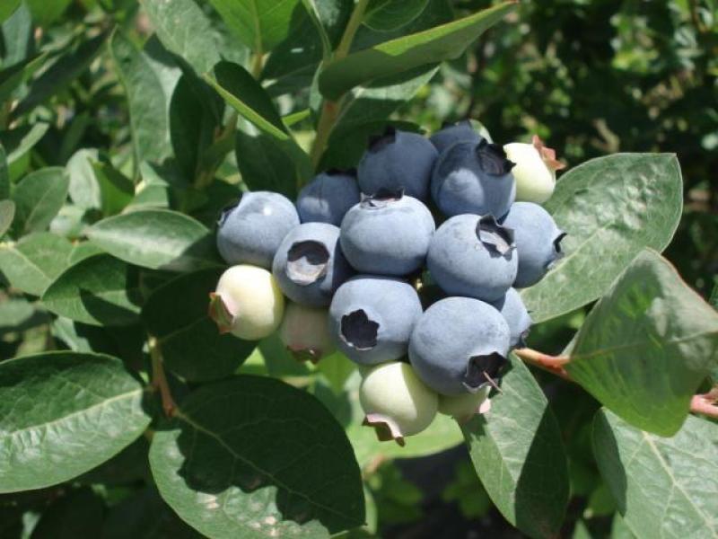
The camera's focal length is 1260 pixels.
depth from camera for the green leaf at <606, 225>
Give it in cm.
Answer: It's roughly 22.8 centimeters from the lens.
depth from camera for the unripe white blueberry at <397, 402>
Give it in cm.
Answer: It's roughly 19.2 centimeters from the lens.
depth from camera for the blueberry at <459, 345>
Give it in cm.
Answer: It's roughly 18.7 centimeters from the lens.
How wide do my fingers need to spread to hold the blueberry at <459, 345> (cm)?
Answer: About 1.5 centimeters, judging by the image.
